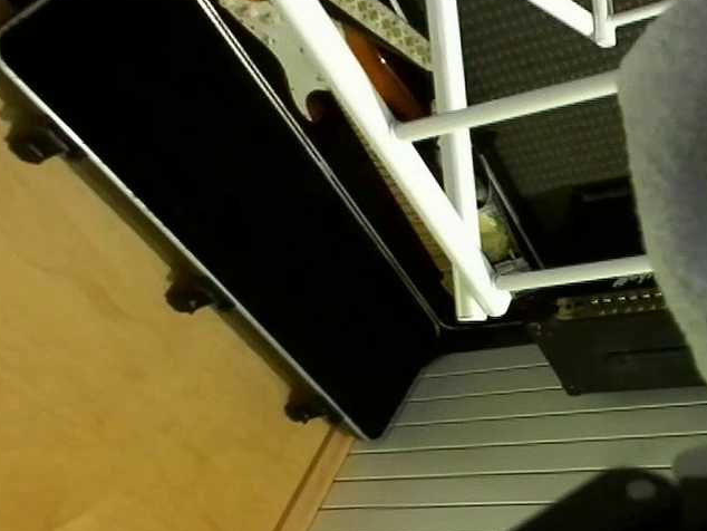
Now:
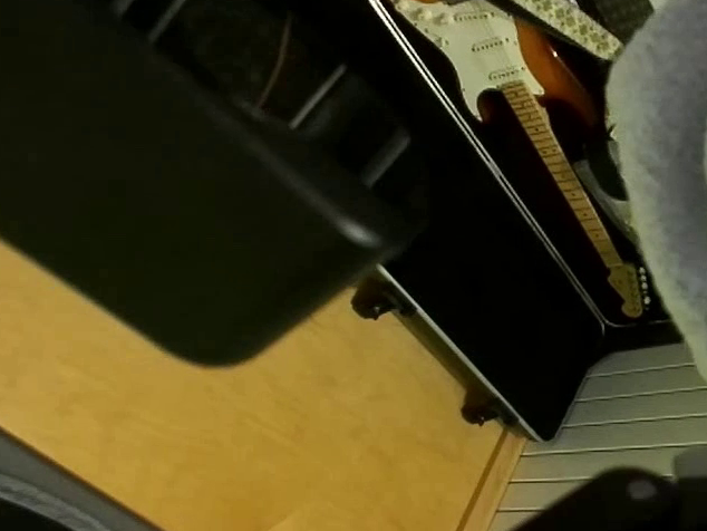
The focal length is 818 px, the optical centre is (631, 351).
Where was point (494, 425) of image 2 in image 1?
[319, 423]
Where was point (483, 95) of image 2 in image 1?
[312, 95]
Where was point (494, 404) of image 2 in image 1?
[318, 402]
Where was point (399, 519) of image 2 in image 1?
[212, 516]
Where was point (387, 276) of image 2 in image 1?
[204, 270]
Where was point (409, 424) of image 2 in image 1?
[227, 421]
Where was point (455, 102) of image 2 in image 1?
[284, 100]
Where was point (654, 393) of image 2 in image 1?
[481, 393]
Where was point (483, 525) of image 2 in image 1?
[304, 523]
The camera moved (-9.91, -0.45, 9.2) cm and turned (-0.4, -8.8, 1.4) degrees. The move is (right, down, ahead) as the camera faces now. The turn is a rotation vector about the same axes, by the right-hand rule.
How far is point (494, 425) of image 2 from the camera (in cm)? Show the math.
In image 1: (319, 423)
Lens distortion: small
Corrected for the turn = (319, 423) rotated by (0.4, 8.8, -1.4) degrees = (458, 420)
Parallax in x = 458 - 494 = -36 px
Pixels from centre = 458 - 631 = -173 px
Depth = (focal length * move right - pixels from centre * move ahead) / parallax = (818 * (-9.91) - (-173) * 9.2) / (-36) = (-8106.38 - (-1591.6)) / (-36) = -6514.78 / (-36) = 181.0 cm
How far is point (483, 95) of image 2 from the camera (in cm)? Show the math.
In image 1: (312, 95)
Lens distortion: small
Corrected for the turn = (312, 95) rotated by (0.4, 8.8, -1.4) degrees = (443, 107)
Parallax in x = 443 - 483 = -40 px
Pixels from centre = 443 - 631 = -188 px
Depth = (focal length * move right - pixels from centre * move ahead) / parallax = (818 * (-9.91) - (-188) * 9.2) / (-40) = (-8106.38 - (-1729.6)) / (-40) = -6376.78 / (-40) = 159.4 cm
